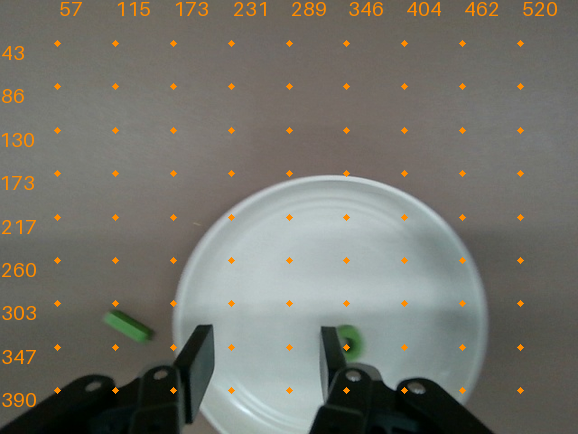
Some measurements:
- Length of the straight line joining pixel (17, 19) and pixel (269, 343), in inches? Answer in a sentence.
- They're about 10.9in apart.
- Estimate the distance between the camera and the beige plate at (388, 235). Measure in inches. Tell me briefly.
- Around 9.2in.
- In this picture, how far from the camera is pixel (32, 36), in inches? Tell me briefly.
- About 9.2in.
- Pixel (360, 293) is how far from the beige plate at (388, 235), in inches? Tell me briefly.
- Approximately 1.7in.
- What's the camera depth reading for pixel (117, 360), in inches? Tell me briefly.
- Looks like 9.9in.
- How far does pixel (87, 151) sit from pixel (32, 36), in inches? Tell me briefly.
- Best guess: 3.3in.
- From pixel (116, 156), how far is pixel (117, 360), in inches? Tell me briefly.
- 5.8in
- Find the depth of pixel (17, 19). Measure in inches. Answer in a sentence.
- I'd say 9.2in.
